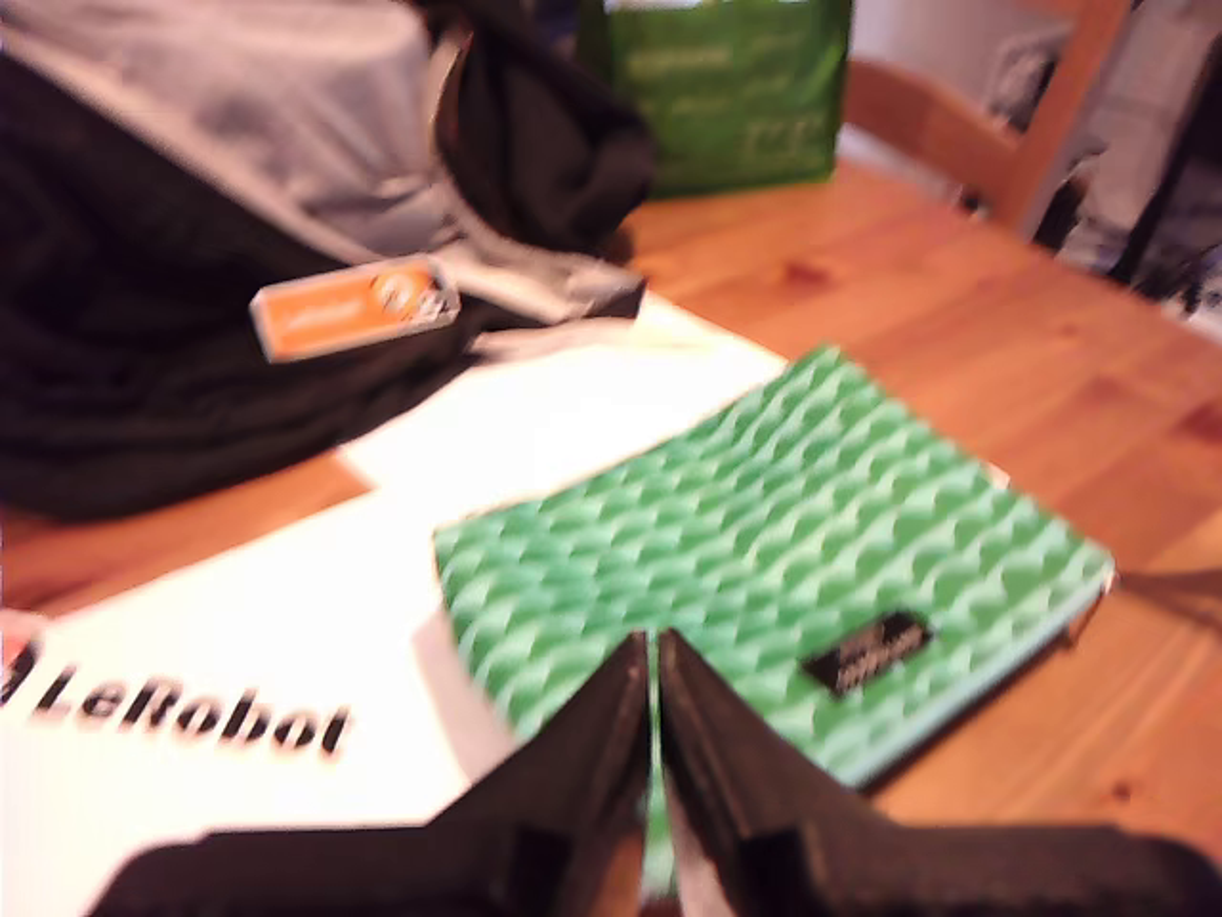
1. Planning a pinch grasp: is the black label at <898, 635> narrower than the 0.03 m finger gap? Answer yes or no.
yes
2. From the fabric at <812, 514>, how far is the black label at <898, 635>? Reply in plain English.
Between the fabric at <812, 514> and the black label at <898, 635>, the distance is 0.063 m.
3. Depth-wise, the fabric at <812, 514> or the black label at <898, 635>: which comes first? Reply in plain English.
Between the black label at <898, 635> and the fabric at <812, 514>, the nearer to the camera turns out to be the black label.
